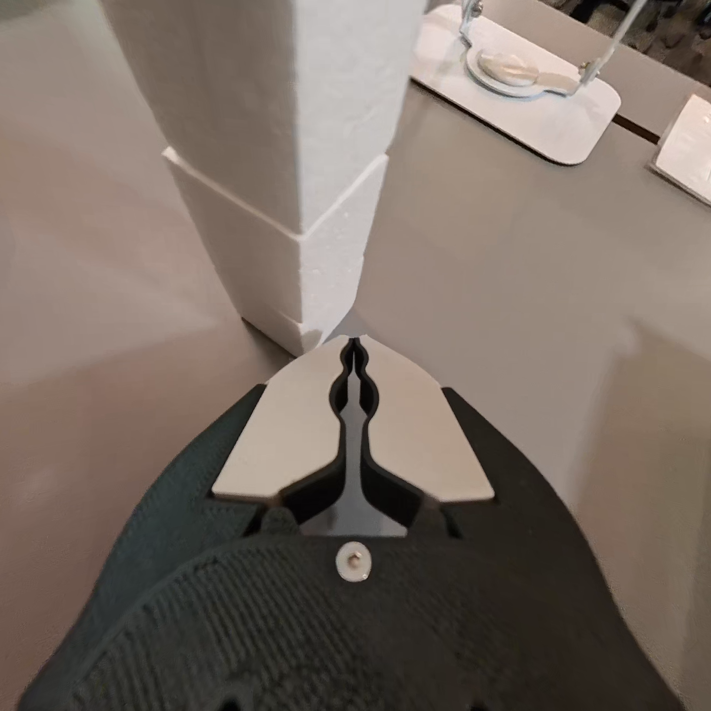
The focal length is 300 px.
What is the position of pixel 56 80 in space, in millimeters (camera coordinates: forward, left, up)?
(223, 223, 206)

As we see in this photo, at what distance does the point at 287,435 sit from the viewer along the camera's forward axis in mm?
79

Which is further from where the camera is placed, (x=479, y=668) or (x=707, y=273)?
(x=707, y=273)

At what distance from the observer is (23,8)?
9.72 inches

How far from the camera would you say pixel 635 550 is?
15.5 centimetres

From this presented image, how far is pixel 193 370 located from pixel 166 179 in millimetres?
141

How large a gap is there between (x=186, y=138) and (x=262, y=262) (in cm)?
3.6

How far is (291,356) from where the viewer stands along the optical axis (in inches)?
6.71

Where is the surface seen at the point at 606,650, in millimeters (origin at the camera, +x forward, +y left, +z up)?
(44, -37, -44)

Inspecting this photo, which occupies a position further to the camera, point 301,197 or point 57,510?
point 57,510

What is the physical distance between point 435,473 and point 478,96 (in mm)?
362

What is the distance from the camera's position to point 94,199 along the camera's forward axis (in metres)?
0.19

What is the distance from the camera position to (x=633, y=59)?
0.36 meters

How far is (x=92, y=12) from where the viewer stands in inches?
10.11

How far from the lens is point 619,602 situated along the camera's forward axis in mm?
145

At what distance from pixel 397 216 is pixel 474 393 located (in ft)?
0.45

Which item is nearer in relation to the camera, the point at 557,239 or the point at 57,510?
the point at 57,510
